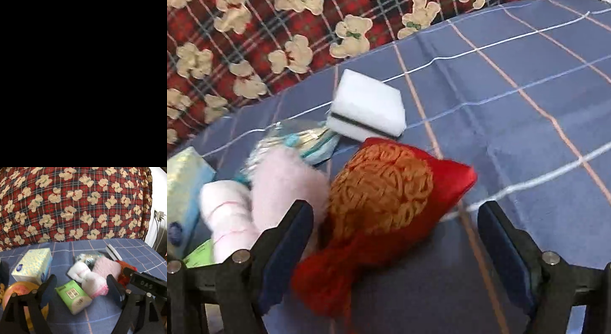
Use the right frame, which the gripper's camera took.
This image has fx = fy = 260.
Find which of the red pouch seen at <391, 198> and the white sponge seen at <368, 108> lies farther from the camera. white sponge
What does the white sponge seen at <368, 108> measure across? I need it in centimeters. A rough figure will do. Leave out the unit. 6
How long would a straight line from the white sponge seen at <368, 108> to the red pouch seen at <391, 198> be? I need it in centimeters. A rough figure will do. Leave out the unit. 8
